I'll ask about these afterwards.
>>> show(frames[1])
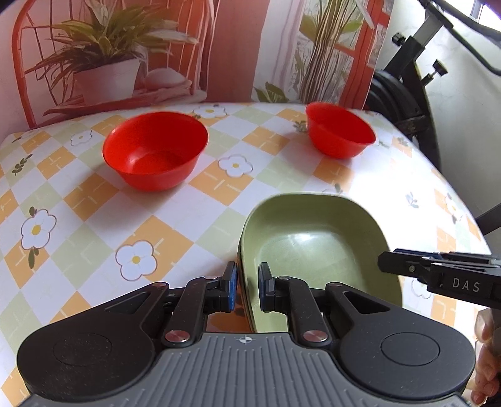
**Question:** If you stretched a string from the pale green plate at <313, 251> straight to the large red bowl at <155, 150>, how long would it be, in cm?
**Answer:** 22 centimetres

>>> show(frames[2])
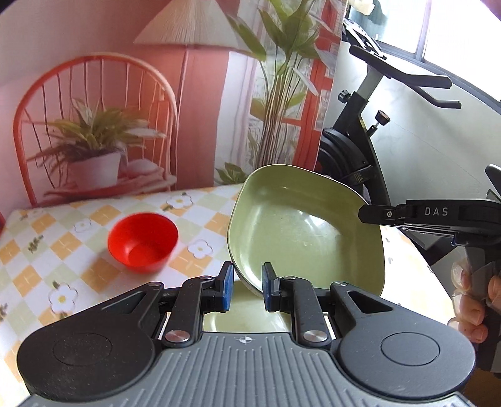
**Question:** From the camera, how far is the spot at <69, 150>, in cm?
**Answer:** 42 centimetres

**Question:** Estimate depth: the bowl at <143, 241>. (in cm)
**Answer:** 39 centimetres

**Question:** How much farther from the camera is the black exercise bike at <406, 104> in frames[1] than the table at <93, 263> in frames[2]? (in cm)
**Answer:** 24 centimetres

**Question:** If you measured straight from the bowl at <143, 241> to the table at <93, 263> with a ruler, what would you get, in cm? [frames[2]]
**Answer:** 10 centimetres

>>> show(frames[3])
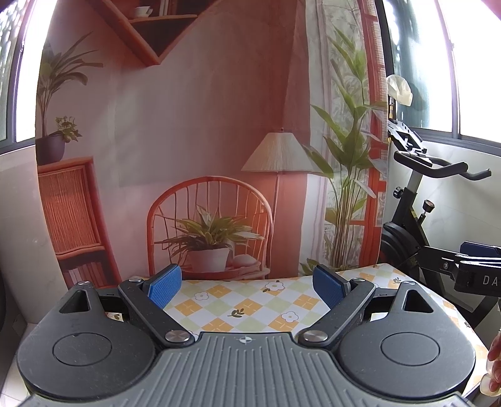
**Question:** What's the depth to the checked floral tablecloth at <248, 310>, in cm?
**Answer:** 59 centimetres

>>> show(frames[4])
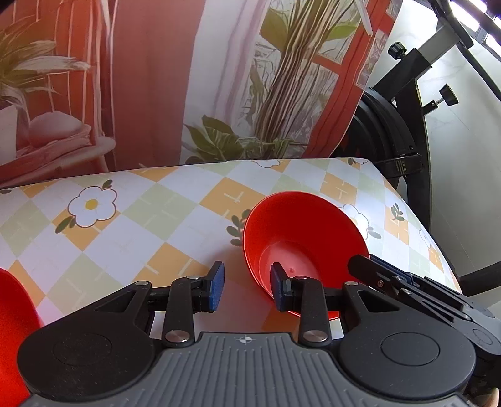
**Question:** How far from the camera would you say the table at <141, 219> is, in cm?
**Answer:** 21 centimetres

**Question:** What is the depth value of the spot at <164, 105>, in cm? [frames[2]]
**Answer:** 49 centimetres

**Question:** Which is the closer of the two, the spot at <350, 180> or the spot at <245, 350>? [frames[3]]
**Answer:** The spot at <245, 350>

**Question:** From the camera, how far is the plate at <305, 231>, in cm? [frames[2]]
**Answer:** 23 centimetres

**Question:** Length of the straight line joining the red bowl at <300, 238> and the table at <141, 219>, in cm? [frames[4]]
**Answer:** 16 centimetres

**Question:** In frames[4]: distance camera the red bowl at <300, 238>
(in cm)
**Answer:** 22 centimetres

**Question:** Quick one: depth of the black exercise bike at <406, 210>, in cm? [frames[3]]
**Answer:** 86 centimetres

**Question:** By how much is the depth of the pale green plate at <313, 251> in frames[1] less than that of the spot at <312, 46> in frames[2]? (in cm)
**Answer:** 36 centimetres

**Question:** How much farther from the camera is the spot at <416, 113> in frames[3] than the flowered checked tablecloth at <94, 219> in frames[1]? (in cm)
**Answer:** 92 centimetres

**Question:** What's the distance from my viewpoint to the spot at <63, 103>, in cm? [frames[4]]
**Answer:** 22 centimetres

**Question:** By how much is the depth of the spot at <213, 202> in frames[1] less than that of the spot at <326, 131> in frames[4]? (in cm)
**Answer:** 25 centimetres

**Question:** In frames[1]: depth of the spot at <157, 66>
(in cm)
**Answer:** 40 centimetres

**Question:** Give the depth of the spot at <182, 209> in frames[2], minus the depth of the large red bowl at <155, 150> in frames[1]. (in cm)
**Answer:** 20 centimetres

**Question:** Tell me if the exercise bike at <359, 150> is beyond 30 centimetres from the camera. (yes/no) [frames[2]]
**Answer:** Yes

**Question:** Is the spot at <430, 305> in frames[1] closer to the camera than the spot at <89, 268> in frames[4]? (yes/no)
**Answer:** No

